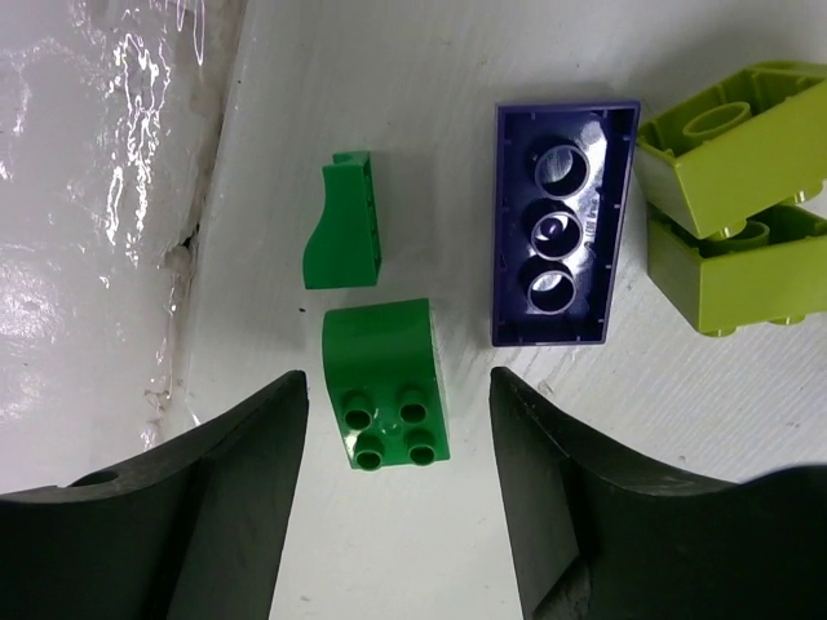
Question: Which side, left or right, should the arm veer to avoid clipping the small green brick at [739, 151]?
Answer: Left.

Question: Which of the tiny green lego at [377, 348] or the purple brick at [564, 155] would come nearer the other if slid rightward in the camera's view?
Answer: The tiny green lego.

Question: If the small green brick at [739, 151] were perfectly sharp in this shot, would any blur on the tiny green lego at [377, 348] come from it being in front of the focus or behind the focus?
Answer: Behind the focus.

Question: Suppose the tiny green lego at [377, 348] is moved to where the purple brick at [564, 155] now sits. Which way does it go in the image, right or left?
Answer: Right.

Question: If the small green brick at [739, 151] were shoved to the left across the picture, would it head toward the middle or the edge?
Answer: The middle.

